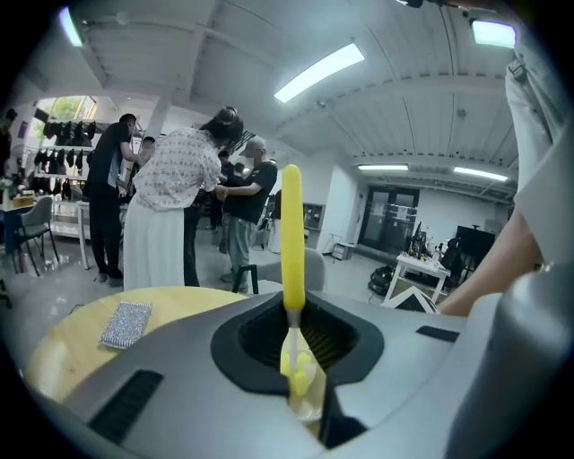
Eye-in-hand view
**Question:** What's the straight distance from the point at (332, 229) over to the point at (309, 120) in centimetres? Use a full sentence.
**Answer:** In the real scene, the point at (332, 229) and the point at (309, 120) are separated by 262 centimeters, point to point.

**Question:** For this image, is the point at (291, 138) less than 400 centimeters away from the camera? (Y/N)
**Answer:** Y

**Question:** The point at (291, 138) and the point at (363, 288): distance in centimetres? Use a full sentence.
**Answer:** The actual distance between the point at (291, 138) and the point at (363, 288) is close to 377 centimeters.

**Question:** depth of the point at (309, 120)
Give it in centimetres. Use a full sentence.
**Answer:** In this image, the depth of the point at (309, 120) is roughly 205 centimeters.

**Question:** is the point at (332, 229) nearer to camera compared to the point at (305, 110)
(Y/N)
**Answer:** N

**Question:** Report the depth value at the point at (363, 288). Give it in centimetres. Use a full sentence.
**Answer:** The camera sees the point at (363, 288) at a depth of 206 centimeters.

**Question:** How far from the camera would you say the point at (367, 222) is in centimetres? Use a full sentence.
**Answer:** Measured from the camera, the point at (367, 222) is 486 centimeters away.

